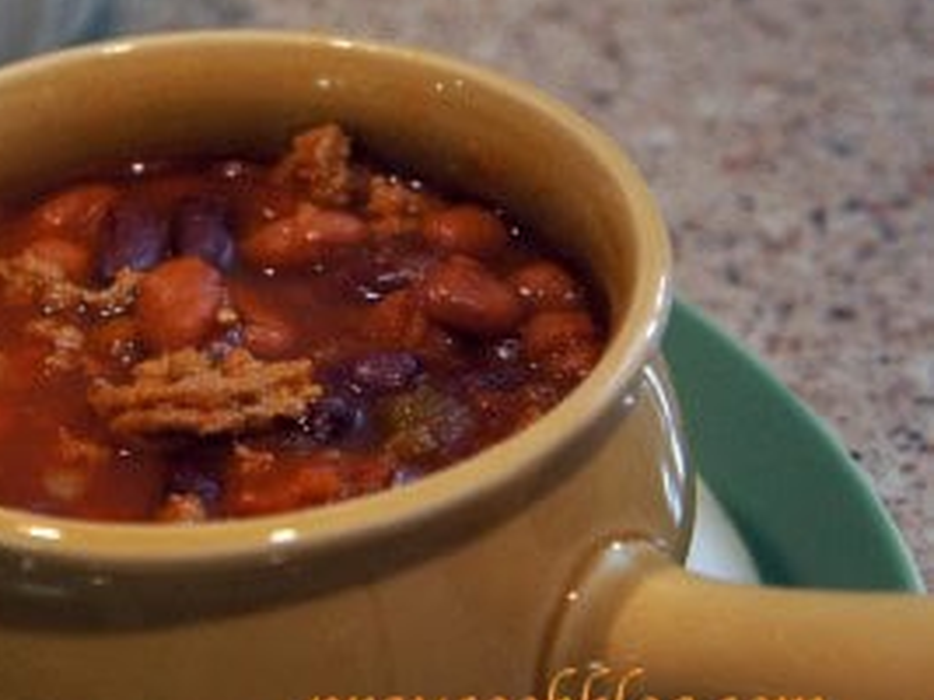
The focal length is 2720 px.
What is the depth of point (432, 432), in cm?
30.0
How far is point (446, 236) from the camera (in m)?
0.331
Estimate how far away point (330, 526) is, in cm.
26.8
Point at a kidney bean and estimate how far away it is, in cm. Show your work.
Location: (302, 236)
Edge pixels: (243, 253), (362, 222)
Size in the image = √((362 - 243)² + (253 - 222)²) = 123 px
Actual size ≈ 1.5 cm
Distance from the camera = focal length × actual size / size in the image = 2720 × 1.5 / 123 = 33.2 cm
